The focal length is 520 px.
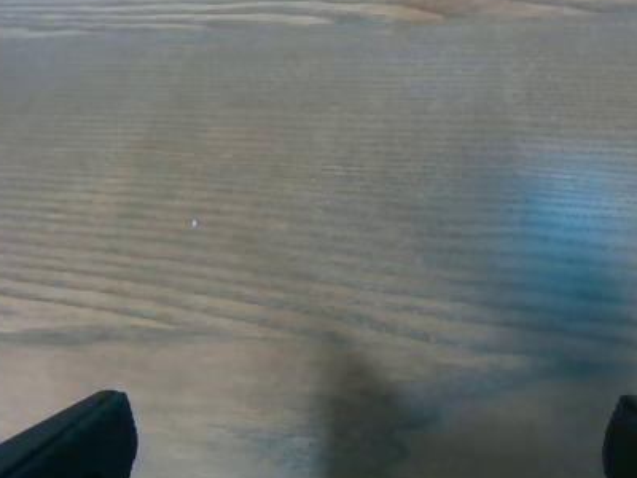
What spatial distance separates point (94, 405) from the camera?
0.09 metres

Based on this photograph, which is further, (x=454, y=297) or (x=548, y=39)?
(x=548, y=39)

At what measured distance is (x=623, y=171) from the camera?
0.20 m

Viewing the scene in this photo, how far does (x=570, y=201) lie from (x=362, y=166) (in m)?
0.09

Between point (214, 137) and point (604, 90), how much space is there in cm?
18.7

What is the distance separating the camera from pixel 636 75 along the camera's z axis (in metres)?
0.22

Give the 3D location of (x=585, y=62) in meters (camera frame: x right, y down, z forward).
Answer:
(0.127, -0.084, 0.234)

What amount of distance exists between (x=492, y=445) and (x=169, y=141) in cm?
20.5

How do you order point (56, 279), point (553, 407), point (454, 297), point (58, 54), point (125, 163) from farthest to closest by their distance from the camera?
point (58, 54), point (125, 163), point (56, 279), point (454, 297), point (553, 407)

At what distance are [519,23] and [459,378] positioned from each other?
0.610 ft

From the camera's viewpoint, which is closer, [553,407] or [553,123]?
[553,407]

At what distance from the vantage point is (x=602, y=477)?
15.3cm

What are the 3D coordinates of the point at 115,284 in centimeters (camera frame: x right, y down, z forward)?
(-8.8, 2.0, 23.3)

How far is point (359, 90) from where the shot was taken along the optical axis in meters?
0.26

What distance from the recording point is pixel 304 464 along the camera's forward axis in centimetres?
17.7

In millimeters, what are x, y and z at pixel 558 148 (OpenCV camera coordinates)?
(104, -39, 215)

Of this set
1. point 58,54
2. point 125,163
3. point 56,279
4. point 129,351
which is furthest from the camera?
point 58,54

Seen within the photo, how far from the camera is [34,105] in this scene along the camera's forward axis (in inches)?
12.09

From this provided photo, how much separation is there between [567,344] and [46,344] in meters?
0.21

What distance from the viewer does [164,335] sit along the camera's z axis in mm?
214

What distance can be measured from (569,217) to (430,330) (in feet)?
0.24

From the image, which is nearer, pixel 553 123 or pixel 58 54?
pixel 553 123

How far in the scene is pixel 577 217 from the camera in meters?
0.20
